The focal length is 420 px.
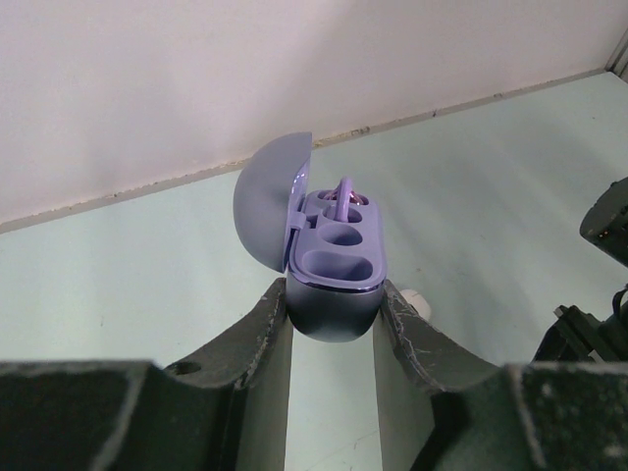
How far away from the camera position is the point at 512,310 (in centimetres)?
47.5

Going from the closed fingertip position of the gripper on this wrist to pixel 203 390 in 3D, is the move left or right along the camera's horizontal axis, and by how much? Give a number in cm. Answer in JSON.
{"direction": "left", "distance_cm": 1.7}

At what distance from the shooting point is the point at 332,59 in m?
0.568

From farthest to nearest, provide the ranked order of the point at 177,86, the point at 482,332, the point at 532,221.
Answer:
the point at 532,221 → the point at 177,86 → the point at 482,332

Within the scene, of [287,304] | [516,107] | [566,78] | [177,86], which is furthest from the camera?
[566,78]

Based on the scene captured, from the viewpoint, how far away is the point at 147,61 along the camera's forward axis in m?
0.486

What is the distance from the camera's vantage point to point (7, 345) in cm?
46.7

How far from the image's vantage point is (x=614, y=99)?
28.38 inches

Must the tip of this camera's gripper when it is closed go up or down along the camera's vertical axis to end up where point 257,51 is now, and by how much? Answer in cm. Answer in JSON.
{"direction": "up", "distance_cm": 24.5}

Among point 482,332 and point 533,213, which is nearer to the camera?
point 482,332

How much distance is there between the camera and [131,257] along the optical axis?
53.1cm

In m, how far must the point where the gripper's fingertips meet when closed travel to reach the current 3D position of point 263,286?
0.362

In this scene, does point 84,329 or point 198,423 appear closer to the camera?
point 198,423

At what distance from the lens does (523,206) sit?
0.571 meters

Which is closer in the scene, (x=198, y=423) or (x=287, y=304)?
(x=198, y=423)

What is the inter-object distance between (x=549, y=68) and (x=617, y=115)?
145 mm

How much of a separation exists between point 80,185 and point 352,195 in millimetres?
545

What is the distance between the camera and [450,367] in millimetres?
72

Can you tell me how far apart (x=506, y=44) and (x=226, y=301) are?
588mm

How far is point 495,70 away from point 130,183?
60.5 cm

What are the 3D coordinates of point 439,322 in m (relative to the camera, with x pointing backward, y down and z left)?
(-0.468, 0.098, -0.142)

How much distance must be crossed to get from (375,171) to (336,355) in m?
0.536

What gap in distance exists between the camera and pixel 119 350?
1.508ft

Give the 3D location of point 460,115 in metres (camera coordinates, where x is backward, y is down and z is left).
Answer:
(-0.696, -0.203, -0.249)

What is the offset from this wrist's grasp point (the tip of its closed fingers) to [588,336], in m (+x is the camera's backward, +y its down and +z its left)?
(-0.175, 0.062, -0.213)

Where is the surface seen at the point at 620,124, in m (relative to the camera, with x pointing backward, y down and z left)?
(-0.678, -0.190, -0.522)

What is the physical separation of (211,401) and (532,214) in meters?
0.616
